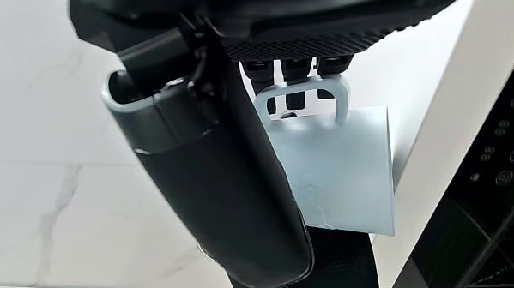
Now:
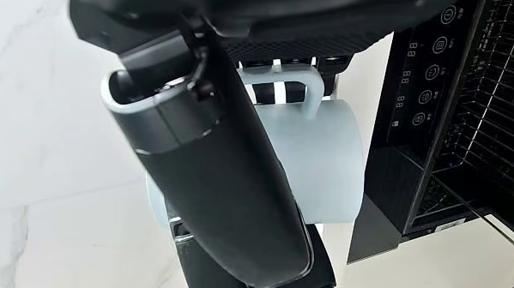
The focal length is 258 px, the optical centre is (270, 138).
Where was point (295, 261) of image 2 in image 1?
on the gripper
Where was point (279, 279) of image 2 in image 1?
on the gripper
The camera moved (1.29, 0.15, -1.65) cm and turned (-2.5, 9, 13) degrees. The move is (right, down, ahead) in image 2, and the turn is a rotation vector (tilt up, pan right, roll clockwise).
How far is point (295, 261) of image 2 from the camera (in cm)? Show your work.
Match in image 1: it moves with the camera, so can't triangulate
Estimated depth ~ 8.8 cm
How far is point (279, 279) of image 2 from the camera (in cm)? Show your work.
Match in image 1: it moves with the camera, so can't triangulate
Estimated depth ~ 9.1 cm
